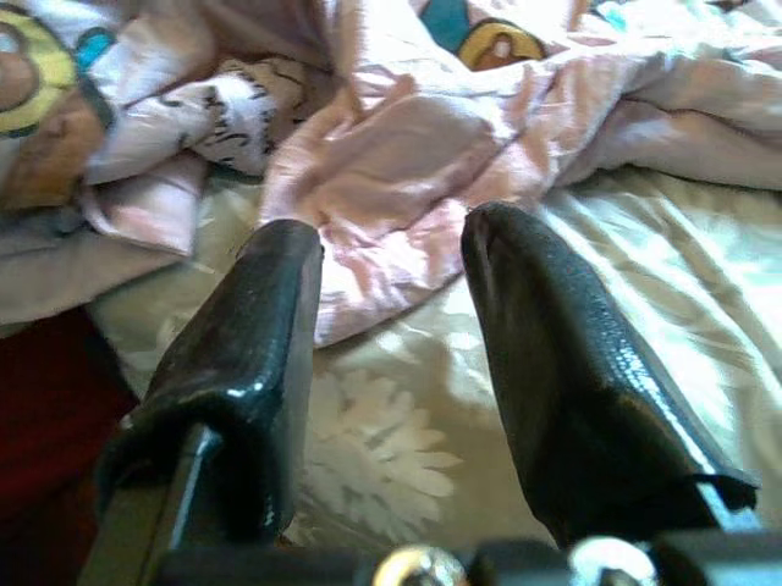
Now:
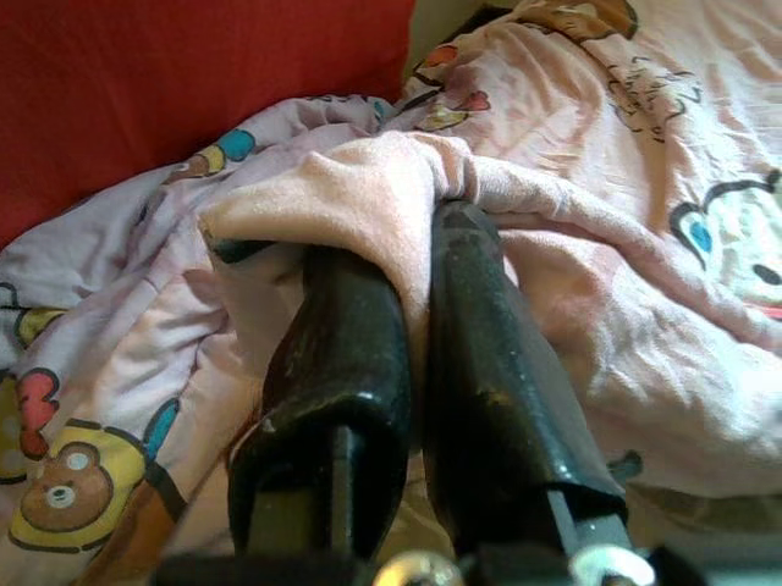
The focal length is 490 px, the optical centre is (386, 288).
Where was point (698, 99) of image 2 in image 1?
out of view
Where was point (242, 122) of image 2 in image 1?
out of view
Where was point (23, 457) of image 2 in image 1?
out of view
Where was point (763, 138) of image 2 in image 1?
out of view
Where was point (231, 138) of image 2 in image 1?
out of view
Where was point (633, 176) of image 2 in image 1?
out of view
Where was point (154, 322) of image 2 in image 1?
out of view
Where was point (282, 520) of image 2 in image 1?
on the gripper
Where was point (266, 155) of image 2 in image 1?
out of view
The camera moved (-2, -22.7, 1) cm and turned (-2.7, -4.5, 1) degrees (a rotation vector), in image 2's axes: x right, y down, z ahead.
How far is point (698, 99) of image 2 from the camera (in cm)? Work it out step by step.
Same point in image 1: out of view, so can't triangulate
Estimated depth ~ 49.8 cm
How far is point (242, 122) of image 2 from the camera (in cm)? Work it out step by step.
Same point in image 1: out of view, so can't triangulate
Estimated depth ~ 47.5 cm
